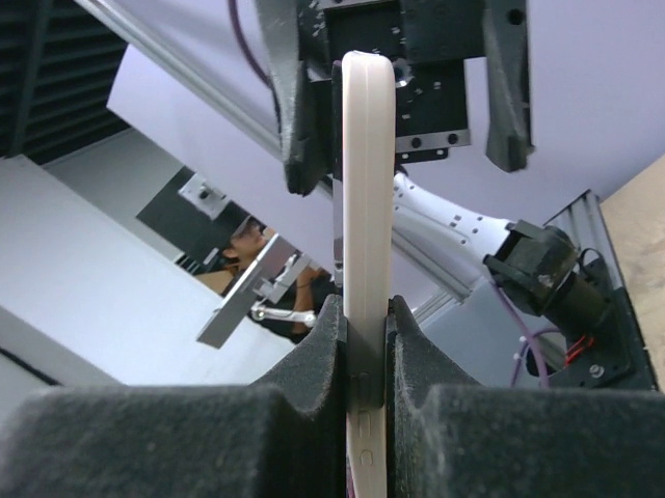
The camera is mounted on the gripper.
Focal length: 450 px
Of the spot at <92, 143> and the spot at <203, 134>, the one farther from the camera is the spot at <92, 143>.
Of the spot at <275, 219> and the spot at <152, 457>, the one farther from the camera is the spot at <275, 219>.
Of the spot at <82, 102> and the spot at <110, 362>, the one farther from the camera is the spot at <82, 102>.
